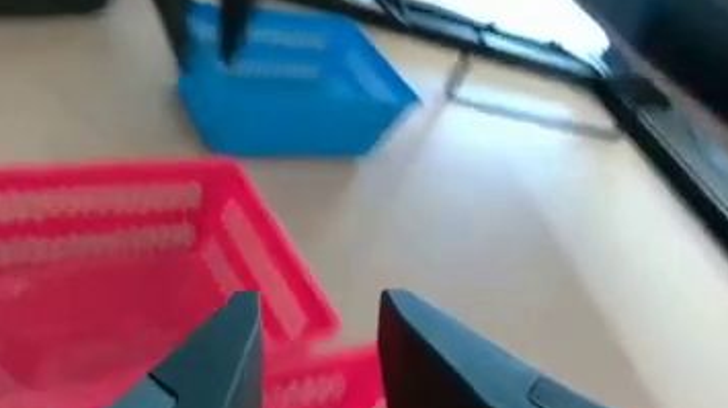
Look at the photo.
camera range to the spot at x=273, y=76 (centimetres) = 54.6
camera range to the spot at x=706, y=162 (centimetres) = 70.5
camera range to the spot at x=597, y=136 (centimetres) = 70.7
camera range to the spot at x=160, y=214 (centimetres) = 33.2
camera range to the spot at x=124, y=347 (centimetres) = 29.0
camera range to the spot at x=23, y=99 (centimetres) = 39.3
